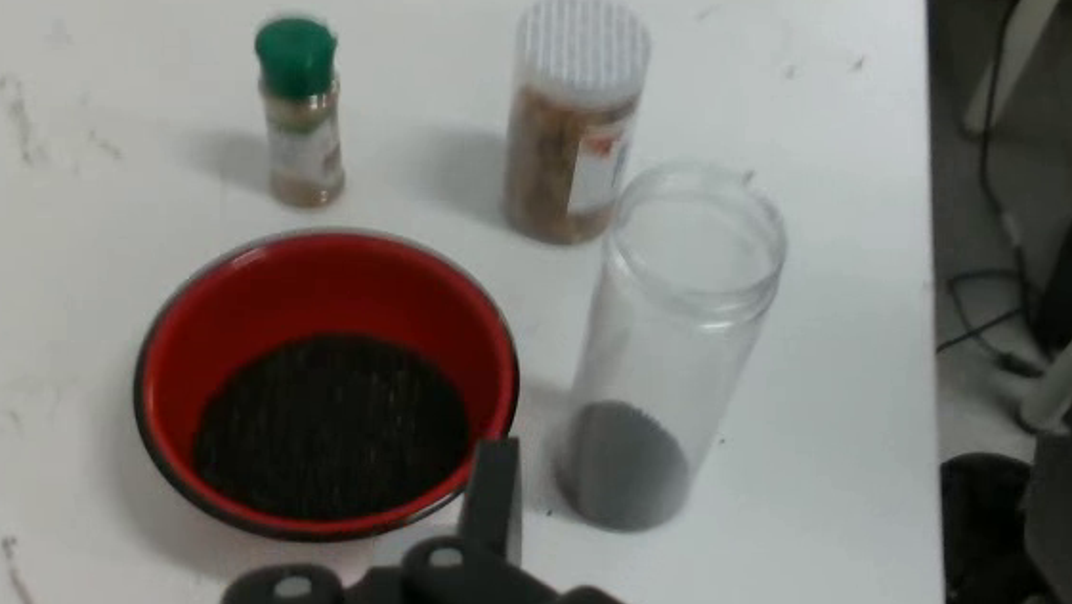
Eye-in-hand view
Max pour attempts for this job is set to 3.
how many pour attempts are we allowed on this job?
The limit is 3 pour attempts.

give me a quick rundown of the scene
A white tabletop holds a red bowl with dark granular contents, a clear jar with some dark material at the bottom, a small green-capped shaker and a white-lidded container with brownish contents. Dark gripper parts show at the bottom edge. Cables and part of the floor are visible off to the right of the table.

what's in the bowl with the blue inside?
The inside is red, not blue; it holds dark grains.

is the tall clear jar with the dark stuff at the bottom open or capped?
Open, no lid on it.

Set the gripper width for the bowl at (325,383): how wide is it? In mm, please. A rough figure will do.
My estimate is 155 millimetres.

